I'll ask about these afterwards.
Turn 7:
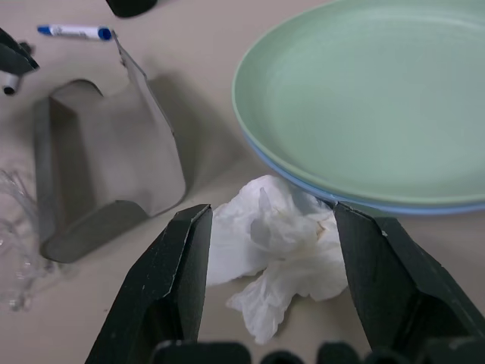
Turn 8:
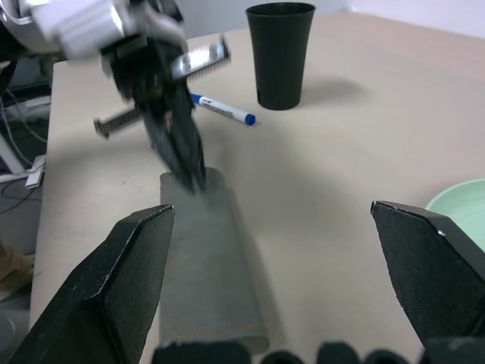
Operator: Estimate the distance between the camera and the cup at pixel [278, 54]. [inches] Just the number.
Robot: 13.0
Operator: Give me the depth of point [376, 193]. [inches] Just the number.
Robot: 10.2
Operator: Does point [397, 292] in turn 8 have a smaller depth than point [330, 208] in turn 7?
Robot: Yep.
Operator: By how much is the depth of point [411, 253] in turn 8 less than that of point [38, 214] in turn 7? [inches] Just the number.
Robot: 4.4
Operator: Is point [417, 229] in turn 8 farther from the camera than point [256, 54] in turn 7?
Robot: Nope.
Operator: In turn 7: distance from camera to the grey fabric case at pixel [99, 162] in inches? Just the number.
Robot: 8.7
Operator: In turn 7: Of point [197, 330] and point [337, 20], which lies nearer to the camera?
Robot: point [197, 330]
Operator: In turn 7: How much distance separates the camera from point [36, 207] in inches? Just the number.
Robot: 8.1
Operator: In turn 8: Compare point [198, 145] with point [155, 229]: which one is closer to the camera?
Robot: point [155, 229]
